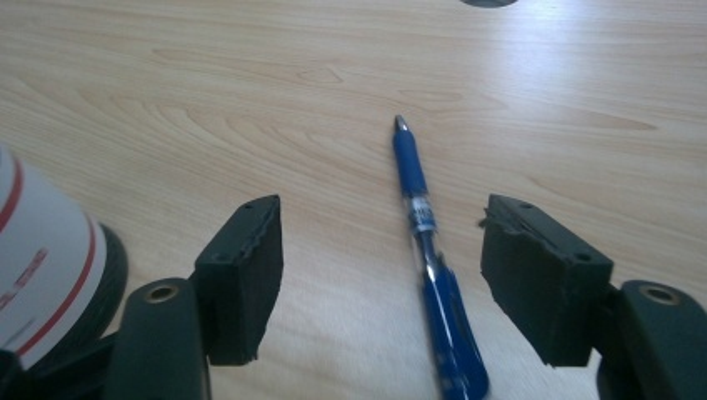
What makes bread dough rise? Yeast
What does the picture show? A gripper's open dark jaws are on either side of a blue pen lying on a light wood-grain surface.
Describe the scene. A blue pen lies on a light wood-grain surface, between the two dark jaws of a gripper. At the left edge is part of a rounded white object with red stripes and a dark base. Light reflects off the surface near the top right.
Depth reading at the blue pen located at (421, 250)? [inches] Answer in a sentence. I'd say 6 in.
